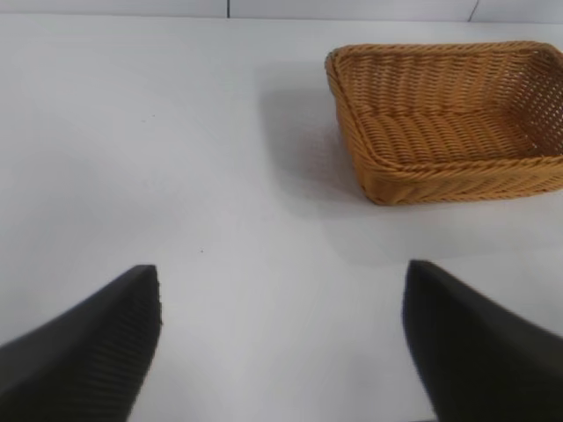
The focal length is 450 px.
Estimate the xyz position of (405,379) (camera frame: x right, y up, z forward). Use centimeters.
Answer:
(9.4, -14.4, 36.4)

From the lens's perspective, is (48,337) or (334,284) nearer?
(48,337)

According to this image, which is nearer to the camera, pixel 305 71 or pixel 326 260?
pixel 326 260

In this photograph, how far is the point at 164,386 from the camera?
0.342 metres

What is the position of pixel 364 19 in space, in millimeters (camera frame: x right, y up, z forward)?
(119, 276, 702)

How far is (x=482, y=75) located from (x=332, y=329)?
357 millimetres

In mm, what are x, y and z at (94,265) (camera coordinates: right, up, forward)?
(-167, -58, 396)

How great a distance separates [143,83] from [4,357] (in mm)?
527

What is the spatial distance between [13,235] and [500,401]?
433 mm

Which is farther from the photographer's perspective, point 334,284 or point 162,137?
point 162,137

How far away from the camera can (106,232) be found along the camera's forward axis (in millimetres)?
419

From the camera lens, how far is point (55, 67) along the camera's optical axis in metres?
0.556

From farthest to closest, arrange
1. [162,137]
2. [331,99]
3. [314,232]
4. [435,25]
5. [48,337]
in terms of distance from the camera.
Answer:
[435,25] > [331,99] > [162,137] > [314,232] > [48,337]

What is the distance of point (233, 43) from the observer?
62.8cm

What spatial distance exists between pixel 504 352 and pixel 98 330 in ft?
0.237

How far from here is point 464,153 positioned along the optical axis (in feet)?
1.689

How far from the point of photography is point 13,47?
0.571 m

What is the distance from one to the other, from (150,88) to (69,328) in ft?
1.666

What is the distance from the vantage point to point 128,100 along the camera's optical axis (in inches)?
20.99

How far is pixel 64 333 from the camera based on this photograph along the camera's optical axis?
8.2 centimetres

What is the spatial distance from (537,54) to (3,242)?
1.907 ft

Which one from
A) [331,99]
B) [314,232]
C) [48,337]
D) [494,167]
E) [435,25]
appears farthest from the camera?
[435,25]

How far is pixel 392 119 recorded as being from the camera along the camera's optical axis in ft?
1.775
